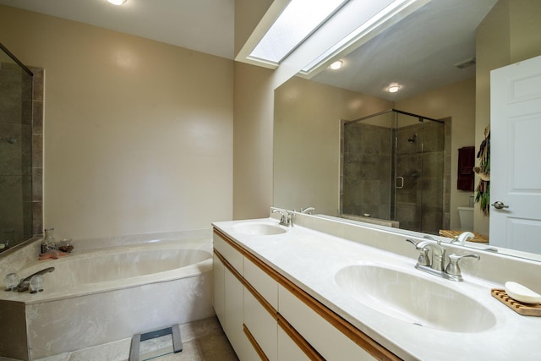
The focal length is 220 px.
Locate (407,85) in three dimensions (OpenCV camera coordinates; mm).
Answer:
(663, -460, 1086)

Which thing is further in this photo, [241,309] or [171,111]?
[171,111]

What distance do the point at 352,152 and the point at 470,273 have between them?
876 millimetres

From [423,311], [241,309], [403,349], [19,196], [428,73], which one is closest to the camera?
[403,349]

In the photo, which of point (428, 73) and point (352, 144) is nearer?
point (428, 73)

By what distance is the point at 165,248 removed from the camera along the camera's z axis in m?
2.35

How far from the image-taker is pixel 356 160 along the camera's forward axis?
4.75 feet

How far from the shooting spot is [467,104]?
0.83 meters

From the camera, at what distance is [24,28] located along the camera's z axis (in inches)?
78.8

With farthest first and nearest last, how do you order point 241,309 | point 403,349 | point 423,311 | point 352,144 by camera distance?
1. point 352,144
2. point 241,309
3. point 423,311
4. point 403,349

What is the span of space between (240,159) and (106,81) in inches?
61.6

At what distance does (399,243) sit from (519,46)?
31.3 inches

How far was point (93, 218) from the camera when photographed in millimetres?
2252

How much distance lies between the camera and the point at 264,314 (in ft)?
3.17

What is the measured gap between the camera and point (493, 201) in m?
0.78

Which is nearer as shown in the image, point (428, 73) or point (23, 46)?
point (428, 73)

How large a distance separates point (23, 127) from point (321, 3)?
265 centimetres

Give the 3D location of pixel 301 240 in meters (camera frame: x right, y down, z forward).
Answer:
(0.18, 0.34, 1.28)

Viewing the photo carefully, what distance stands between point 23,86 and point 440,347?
3160 millimetres

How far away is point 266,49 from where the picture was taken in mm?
1783

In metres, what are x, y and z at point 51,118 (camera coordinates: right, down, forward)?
(-2.05, -0.58, 2.10)

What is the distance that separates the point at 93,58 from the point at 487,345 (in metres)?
3.22

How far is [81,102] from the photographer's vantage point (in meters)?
2.19
